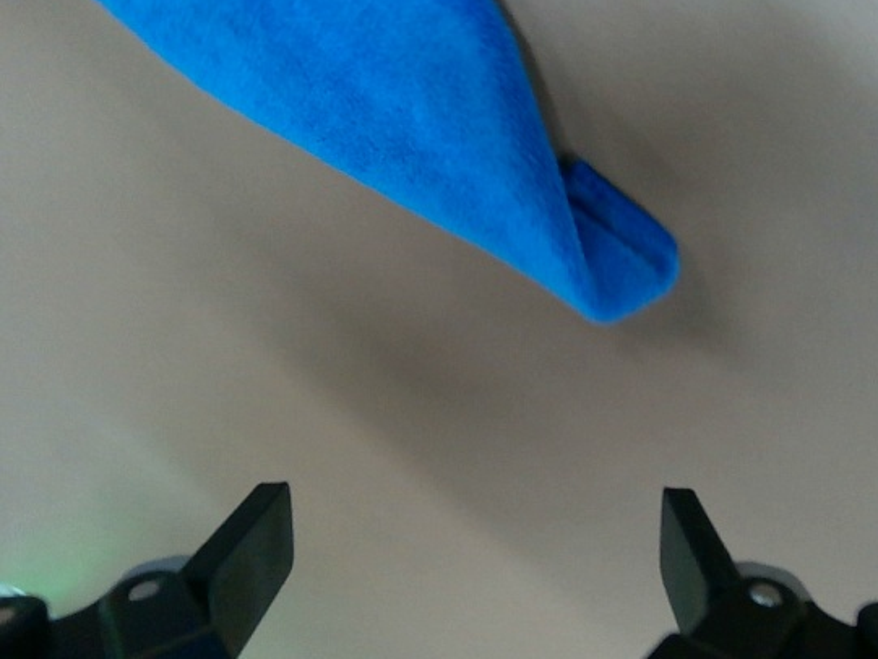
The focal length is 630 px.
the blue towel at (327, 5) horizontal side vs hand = left
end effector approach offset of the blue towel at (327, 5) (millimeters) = 44
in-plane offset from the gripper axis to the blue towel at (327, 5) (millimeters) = 49 left; 137 up
